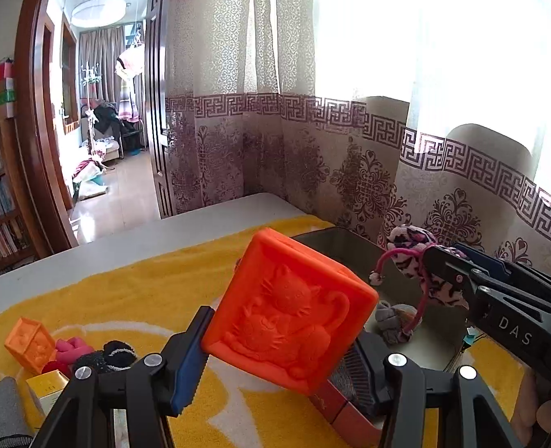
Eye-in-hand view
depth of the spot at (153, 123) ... 1213 millimeters
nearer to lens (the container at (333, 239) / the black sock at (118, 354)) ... the black sock
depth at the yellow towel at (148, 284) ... 329 millimeters
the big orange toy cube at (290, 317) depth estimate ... 82 millimeters
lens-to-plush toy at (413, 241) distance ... 176 millimeters
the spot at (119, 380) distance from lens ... 58 millimeters
